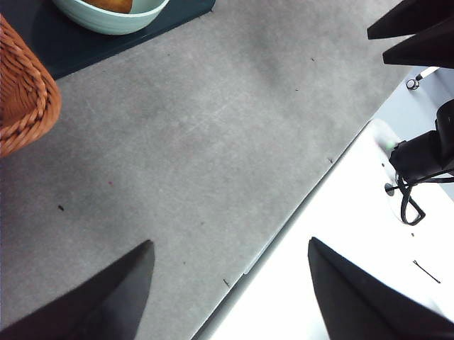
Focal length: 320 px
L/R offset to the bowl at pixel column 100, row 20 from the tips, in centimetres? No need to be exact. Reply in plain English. The left/right displacement of the bowl at pixel column 100, row 20 relative to the tool tip is 12 centimetres to the left.
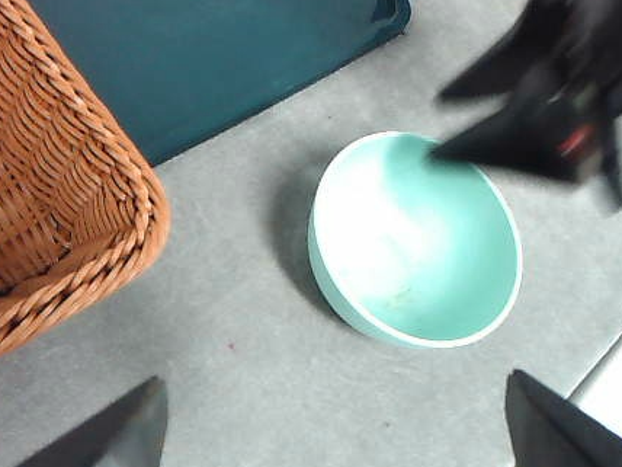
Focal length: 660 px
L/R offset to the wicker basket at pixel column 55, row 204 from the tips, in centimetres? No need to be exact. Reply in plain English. The left/right displacement of the wicker basket at pixel column 55, row 204 relative to the tool tip is 14 centimetres to the left.
